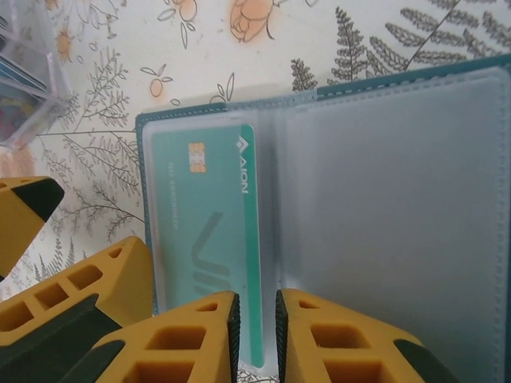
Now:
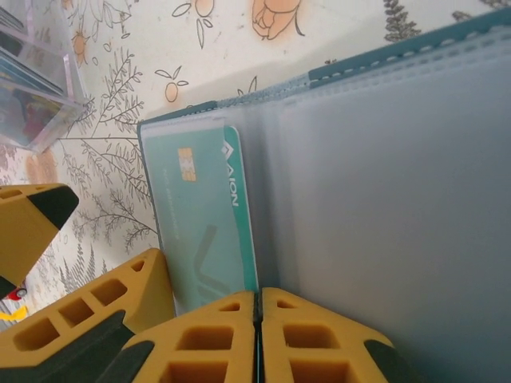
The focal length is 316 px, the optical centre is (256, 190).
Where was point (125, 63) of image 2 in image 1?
[111, 61]
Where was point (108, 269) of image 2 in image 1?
[87, 258]
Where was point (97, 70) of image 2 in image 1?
[81, 68]
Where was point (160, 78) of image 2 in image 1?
[146, 75]
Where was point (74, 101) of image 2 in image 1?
[57, 97]
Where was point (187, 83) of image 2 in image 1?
[171, 79]
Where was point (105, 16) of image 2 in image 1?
[91, 18]
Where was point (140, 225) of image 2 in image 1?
[124, 213]
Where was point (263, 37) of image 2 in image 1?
[239, 40]
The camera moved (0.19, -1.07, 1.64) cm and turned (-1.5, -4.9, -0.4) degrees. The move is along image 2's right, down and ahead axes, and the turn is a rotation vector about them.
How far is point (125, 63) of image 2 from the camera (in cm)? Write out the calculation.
In image 1: (111, 61)
Lens distortion: small
With the camera's turn undone = (111, 61) rotated by (1.5, 4.9, 0.4) degrees = (142, 55)
Shift in x = 142 - 125 = 17 px
Pixels from centre = 142 - 256 = -114 px
Depth = (focal length * move right - pixels from centre * move ahead) / shift = (316 * 0.19 - (-114) * 1.64) / 17 = (60.04 - (-186.96)) / 17 = 247 / 17 = 14.5 cm
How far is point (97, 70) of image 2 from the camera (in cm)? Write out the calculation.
In image 1: (81, 68)
Lens distortion: small
With the camera's turn undone = (81, 68) rotated by (1.5, 4.9, 0.4) degrees = (114, 63)
Shift in x = 114 - 97 = 17 px
Pixels from centre = 114 - 256 = -142 px
Depth = (focal length * move right - pixels from centre * move ahead) / shift = (316 * 0.19 - (-142) * 1.64) / 17 = (60.04 - (-232.88)) / 17 = 292.92 / 17 = 17.2 cm
